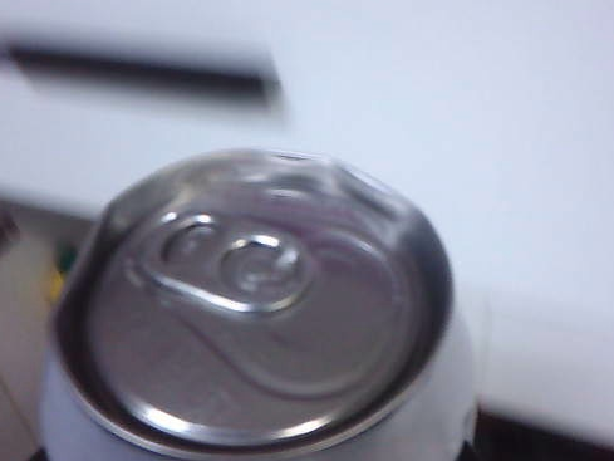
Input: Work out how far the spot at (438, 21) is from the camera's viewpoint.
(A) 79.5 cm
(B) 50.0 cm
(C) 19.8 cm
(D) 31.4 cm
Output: C
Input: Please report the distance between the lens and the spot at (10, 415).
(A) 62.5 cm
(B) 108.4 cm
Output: A
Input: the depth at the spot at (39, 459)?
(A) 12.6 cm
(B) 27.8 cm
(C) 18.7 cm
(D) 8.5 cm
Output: D
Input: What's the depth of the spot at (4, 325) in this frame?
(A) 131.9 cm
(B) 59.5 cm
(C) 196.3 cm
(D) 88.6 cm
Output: B
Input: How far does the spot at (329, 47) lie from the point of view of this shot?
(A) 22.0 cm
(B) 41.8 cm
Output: A
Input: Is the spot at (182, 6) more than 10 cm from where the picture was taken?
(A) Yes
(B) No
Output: A
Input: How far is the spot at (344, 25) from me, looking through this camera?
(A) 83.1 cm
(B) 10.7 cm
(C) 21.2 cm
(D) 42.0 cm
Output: C
